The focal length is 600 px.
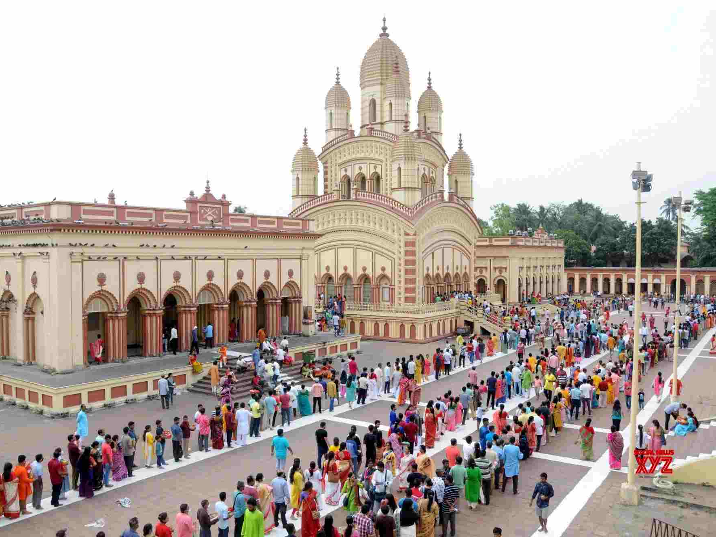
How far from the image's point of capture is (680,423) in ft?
55.0

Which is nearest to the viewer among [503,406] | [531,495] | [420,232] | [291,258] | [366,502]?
[366,502]

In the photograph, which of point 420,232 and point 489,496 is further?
point 420,232

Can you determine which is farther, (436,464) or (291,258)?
(291,258)

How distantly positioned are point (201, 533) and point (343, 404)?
10667mm

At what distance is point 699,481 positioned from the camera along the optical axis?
1428 cm

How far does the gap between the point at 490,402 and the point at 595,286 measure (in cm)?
5596

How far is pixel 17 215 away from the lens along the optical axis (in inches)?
888

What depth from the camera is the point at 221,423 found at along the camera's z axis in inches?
614

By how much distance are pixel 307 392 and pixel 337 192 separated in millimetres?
21747

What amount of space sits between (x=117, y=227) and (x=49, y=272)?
2.75 m

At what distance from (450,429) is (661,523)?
7.09 meters

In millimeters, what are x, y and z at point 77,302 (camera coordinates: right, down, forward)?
(-9788, 1192, 20911)

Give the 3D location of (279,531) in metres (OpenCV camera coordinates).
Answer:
(-1.46, 4.90, 11.21)

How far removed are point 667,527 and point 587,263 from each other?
72889 mm

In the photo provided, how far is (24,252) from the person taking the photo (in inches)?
857

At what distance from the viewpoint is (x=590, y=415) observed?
63.0 ft

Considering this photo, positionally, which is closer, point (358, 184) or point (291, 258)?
point (291, 258)

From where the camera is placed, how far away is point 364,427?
17.8 m

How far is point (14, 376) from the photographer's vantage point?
2015cm

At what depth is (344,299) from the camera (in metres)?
36.1

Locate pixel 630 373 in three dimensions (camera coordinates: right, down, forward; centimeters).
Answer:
(990, 383, 2203)

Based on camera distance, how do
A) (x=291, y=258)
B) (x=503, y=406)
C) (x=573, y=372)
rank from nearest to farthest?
(x=503, y=406)
(x=573, y=372)
(x=291, y=258)
